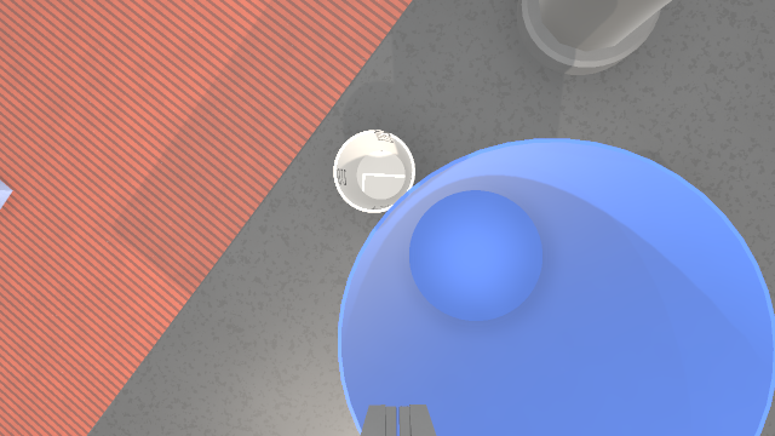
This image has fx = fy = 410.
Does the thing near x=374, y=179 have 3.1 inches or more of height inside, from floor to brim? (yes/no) no
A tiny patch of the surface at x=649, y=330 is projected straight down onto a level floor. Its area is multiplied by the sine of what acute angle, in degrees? 2
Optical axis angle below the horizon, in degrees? 83
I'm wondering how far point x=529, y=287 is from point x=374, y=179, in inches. 5.5
